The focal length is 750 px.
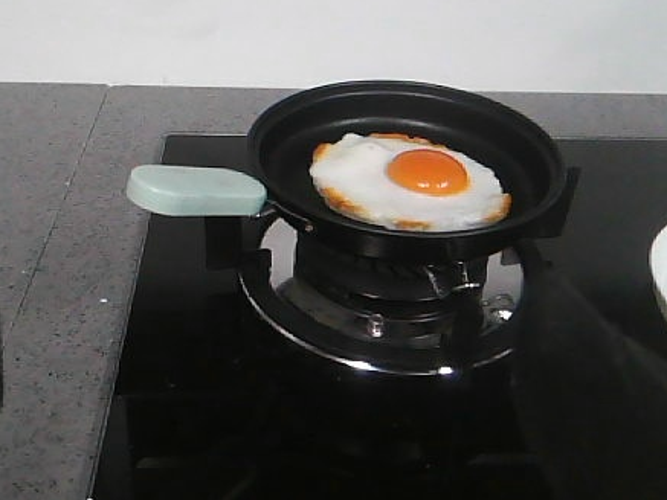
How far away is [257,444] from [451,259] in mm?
120

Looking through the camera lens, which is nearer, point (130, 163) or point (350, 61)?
point (130, 163)

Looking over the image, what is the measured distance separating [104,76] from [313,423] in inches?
16.59

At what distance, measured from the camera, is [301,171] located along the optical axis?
42.1 centimetres

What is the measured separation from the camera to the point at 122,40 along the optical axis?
24.73 inches

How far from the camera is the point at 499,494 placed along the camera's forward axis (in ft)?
1.09

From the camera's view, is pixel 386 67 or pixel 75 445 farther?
pixel 386 67

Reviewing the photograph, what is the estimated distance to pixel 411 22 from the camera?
2.108 feet

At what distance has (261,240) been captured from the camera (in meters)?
0.43

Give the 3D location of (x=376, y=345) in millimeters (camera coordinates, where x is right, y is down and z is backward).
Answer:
(21, 47, -385)

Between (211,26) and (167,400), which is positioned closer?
(167,400)

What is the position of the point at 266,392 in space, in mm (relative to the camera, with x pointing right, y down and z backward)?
(-33, 68, -368)

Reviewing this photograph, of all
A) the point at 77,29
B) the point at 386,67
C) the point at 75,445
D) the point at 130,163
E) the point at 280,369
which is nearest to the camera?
the point at 75,445

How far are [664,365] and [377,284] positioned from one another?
31.0cm

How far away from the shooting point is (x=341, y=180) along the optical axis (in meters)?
0.40

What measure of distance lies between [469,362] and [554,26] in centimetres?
39.2

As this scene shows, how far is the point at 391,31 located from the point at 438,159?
280mm

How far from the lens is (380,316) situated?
0.40 metres

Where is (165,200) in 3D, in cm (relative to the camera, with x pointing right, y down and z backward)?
(-5.8, -1.7, -25.6)

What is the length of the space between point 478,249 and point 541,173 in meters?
0.10

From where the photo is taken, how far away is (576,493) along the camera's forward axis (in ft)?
0.31

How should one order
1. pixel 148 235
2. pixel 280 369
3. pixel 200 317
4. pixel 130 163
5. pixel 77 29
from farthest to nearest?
1. pixel 77 29
2. pixel 130 163
3. pixel 148 235
4. pixel 200 317
5. pixel 280 369

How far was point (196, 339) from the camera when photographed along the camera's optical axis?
15.51 inches
